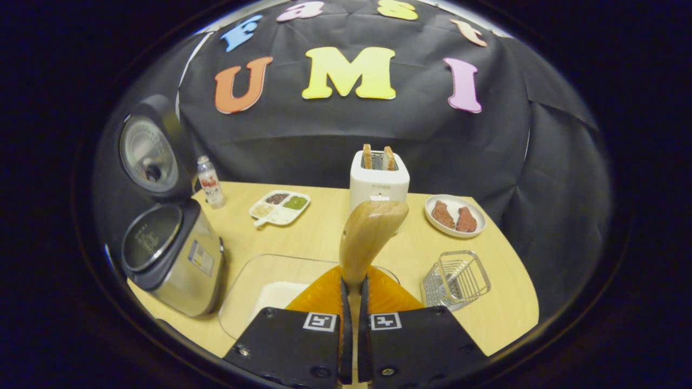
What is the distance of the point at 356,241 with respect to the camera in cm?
8.8

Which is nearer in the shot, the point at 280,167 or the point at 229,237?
the point at 229,237

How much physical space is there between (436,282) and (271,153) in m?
0.733

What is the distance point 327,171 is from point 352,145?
0.156 m

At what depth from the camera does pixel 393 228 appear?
84 mm

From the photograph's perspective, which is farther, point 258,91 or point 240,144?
point 240,144

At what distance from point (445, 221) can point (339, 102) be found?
591 mm

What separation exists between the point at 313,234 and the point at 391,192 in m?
0.215

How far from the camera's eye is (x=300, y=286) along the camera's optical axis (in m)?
0.275

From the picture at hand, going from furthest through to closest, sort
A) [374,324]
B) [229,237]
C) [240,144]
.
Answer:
[240,144]
[229,237]
[374,324]

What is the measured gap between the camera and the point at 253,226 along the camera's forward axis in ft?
1.371

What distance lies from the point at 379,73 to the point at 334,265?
0.743 metres

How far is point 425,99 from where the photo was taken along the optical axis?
52.9 centimetres

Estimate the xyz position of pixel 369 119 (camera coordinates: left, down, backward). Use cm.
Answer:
(-8.0, -33.6, -59.3)

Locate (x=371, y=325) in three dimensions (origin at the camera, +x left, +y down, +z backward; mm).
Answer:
(-10, 62, -54)

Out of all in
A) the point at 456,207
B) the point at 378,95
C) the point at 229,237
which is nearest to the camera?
the point at 229,237

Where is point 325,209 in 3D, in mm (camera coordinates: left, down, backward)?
(68, 39, -504)

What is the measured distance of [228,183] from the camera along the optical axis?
2.108 feet

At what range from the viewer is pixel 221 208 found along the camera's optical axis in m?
0.476

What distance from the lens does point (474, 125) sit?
54.3 centimetres

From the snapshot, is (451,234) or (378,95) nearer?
(451,234)

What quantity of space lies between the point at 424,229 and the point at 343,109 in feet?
1.789

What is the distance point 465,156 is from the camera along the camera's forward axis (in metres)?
0.619
